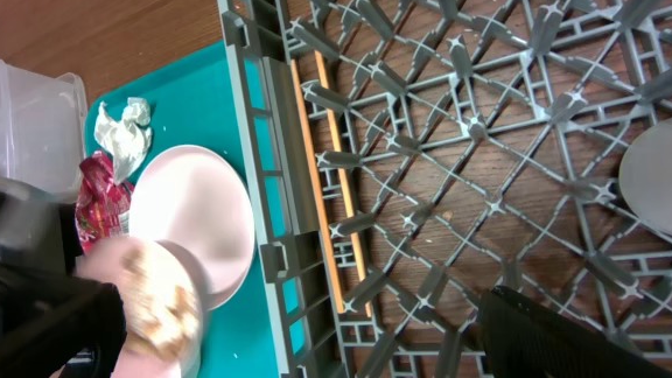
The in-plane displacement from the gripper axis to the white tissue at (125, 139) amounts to 8.6 in to the left and 3.6 in down.
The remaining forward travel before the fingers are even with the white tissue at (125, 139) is 14.2 in.
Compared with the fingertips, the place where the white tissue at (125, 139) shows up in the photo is higher.
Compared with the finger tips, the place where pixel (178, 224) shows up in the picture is higher.
